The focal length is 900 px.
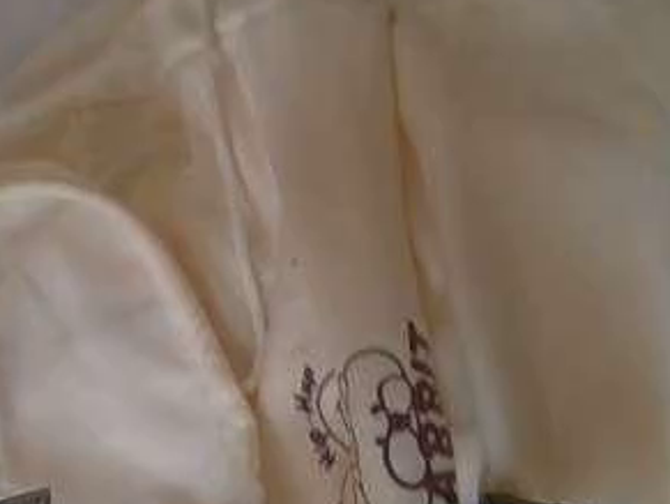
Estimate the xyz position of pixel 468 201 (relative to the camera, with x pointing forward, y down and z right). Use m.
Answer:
(0.249, -0.013, 0.035)

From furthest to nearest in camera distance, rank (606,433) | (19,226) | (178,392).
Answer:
1. (19,226)
2. (178,392)
3. (606,433)

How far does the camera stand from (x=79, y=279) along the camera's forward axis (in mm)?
304

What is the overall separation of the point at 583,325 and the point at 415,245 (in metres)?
0.057

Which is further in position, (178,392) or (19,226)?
(19,226)

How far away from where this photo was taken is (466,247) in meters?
0.244

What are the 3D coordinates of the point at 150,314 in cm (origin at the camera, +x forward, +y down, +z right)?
(29.1, 2.1, -6.1)

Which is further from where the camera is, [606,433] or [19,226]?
[19,226]

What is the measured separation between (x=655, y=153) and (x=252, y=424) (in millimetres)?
132

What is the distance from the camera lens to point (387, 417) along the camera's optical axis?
0.733 feet

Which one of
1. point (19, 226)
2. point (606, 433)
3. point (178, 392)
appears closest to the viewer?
point (606, 433)

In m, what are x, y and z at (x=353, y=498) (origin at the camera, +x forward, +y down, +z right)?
(0.247, 0.068, 0.005)

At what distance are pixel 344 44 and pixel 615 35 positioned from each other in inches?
3.26

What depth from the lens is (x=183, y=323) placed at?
0.930 ft

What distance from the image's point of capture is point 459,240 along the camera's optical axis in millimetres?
246

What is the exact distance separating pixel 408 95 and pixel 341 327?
7.8 cm

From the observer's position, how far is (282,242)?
0.916 ft

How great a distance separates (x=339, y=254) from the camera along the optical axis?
257 mm

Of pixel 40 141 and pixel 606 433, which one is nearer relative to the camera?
pixel 606 433

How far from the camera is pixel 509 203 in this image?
242 millimetres

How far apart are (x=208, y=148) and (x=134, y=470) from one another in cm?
11.2

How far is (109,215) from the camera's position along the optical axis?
300 millimetres

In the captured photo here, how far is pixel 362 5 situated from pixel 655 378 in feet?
0.512
